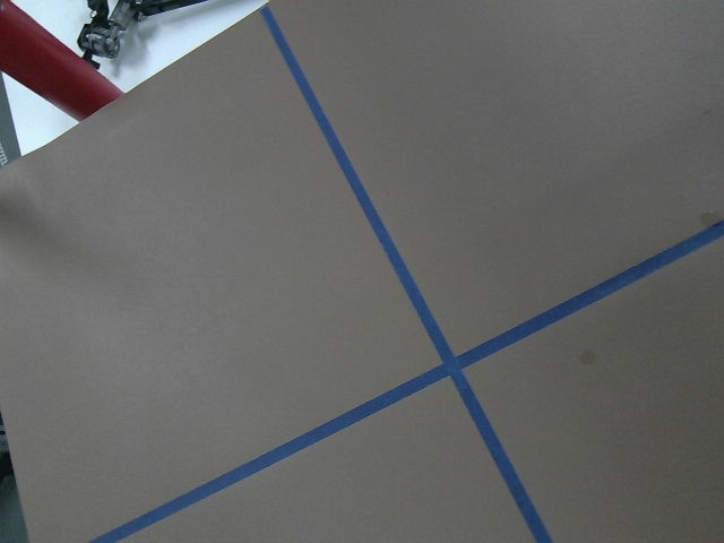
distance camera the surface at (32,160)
56.2 cm
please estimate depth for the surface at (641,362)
35.8 cm
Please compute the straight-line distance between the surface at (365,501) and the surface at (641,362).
21.8 cm
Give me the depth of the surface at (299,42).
50.3 cm
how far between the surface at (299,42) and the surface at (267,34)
3.8 cm
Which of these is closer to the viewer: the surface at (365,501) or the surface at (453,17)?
the surface at (365,501)
